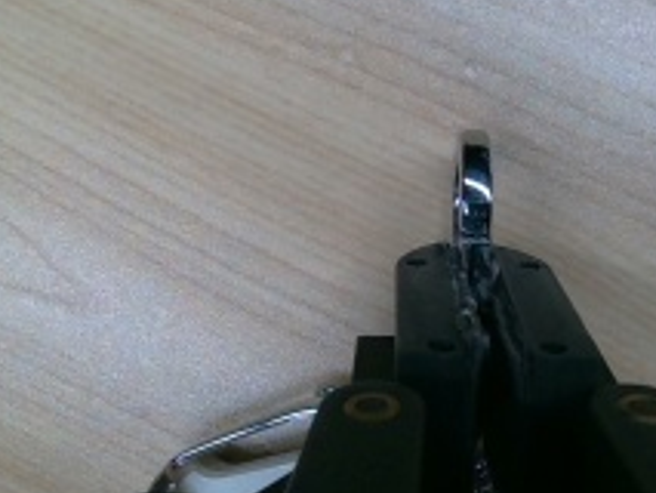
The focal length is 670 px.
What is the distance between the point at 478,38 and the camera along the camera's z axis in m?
0.11

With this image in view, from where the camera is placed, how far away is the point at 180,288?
0.382 ft

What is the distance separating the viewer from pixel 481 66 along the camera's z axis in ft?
0.35

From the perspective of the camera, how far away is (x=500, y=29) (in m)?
0.11

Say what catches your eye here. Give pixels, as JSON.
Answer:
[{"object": "thin metal ring", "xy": [469, 189]}]

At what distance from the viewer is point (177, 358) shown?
0.12 metres

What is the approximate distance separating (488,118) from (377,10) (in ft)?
0.08

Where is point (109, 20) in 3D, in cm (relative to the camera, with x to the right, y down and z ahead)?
(-3.6, -3.7, 11.8)

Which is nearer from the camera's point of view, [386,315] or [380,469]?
[380,469]

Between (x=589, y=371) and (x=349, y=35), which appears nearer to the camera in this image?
(x=589, y=371)

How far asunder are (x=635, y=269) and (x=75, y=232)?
3.69 inches

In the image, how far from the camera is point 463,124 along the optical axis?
0.355ft

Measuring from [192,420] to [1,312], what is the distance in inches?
1.49

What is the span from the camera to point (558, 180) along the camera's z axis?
10.5 cm

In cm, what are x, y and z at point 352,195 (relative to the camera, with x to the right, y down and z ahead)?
(0.4, -0.8, 11.2)

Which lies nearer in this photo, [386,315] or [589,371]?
[589,371]

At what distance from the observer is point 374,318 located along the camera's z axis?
11.1 centimetres

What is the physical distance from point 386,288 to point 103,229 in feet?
0.16
